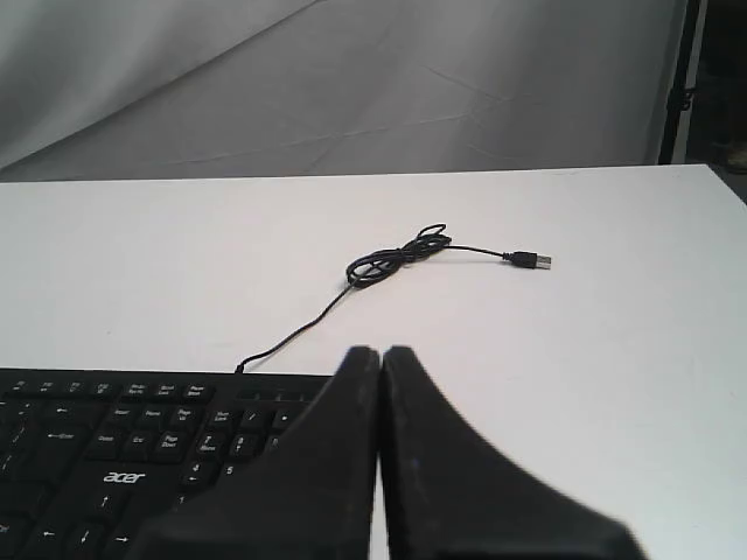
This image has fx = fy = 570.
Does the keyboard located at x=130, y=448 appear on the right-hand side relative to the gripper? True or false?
false
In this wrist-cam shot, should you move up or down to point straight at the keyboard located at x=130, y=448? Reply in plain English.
Down, toward the keyboard located at x=130, y=448.
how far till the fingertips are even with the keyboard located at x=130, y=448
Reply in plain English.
170 millimetres or so.
